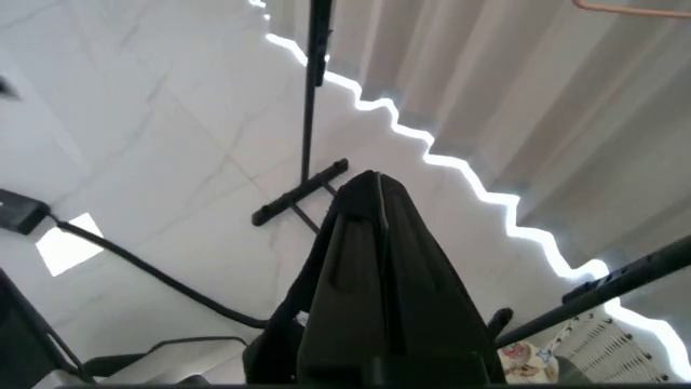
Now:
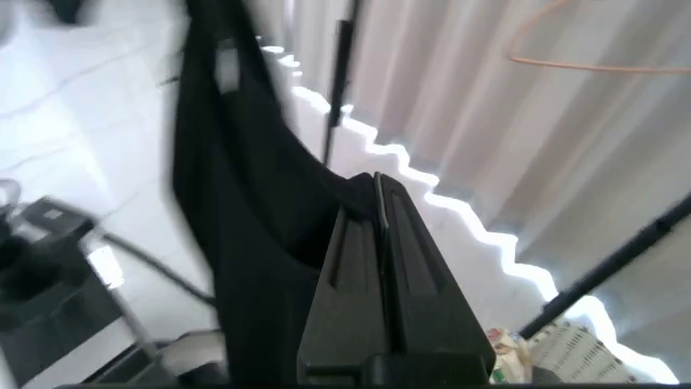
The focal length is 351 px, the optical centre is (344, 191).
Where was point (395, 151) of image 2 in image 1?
[386, 105]
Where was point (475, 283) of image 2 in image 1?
[476, 252]
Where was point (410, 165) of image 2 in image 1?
[401, 123]
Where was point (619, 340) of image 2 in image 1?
[624, 303]
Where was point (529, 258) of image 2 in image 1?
[534, 222]
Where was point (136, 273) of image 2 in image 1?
[100, 266]
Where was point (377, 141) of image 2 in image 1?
[363, 97]
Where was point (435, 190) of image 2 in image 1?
[431, 150]
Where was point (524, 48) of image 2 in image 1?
out of view
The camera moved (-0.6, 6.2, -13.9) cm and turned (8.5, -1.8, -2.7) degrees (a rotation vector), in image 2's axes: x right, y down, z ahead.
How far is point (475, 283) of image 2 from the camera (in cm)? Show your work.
In image 1: (476, 252)
Lens distortion: small
With the camera's turn undone = (476, 252) rotated by (-8.5, 1.8, 2.7) degrees = (490, 315)
Disparity in y = 315 - 283 = 32 px
Pixels from centre = 315 - 191 = 124 px
Depth = (focal length × move down - pixels from centre × move ahead) / disparity = (351 × 6.2 - 124 × (-13.9)) / 32 = (2176.2 - (-1723.6)) / 32 = 3899.8 / 32 = 121.9 cm
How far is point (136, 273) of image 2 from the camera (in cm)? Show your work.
In image 1: (100, 266)
Lens distortion: small
With the camera's turn undone = (100, 266) rotated by (-8.5, 1.8, 2.7) degrees = (102, 309)
Disparity in y = 309 - 273 = 36 px
Pixels from centre = 309 - 191 = 118 px
Depth = (focal length × move down - pixels from centre × move ahead) / disparity = (351 × 6.2 - 118 × (-13.9)) / 36 = (2176.2 - (-1640.2)) / 36 = 3816.4 / 36 = 106.0 cm
